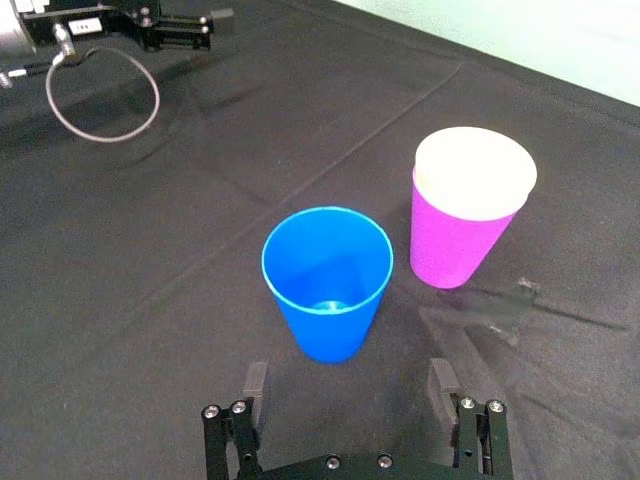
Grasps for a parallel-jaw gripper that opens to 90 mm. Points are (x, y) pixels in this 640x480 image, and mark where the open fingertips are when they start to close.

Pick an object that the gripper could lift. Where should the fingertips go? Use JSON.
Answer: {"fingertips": [[392, 183], [535, 224]]}

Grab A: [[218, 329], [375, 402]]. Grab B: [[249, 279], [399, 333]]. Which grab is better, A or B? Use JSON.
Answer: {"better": "B", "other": "slips"}

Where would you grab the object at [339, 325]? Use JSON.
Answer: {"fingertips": [[249, 290], [406, 285]]}

